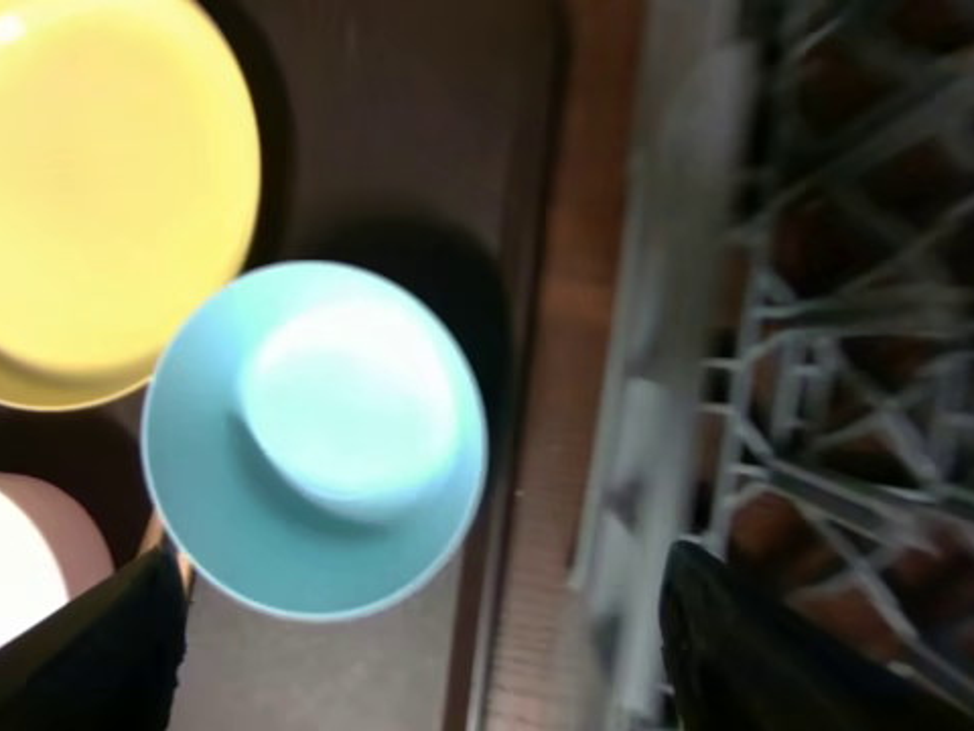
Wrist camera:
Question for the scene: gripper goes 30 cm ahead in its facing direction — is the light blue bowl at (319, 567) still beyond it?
Nope
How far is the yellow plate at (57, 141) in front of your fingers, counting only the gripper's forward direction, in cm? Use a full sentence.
For the fingertips to be even with the yellow plate at (57, 141), the arm must advance 22.2 cm.
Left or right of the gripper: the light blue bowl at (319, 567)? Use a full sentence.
With the gripper as reference, the light blue bowl at (319, 567) sits to the left.
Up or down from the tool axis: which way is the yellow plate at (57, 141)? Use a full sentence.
For pointing at the yellow plate at (57, 141), the required vertical shift in gripper coordinates is up.
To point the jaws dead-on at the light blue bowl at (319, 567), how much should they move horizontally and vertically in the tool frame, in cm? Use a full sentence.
In the gripper's frame, pointing the fingers straight at the light blue bowl at (319, 567) calls for a shift of 3.4 cm to the left and 9.7 cm down.
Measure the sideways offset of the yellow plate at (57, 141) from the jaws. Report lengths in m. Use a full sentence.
Centering the tool tip on the yellow plate at (57, 141) calls for a sideways translation of 0.152 m to the left.
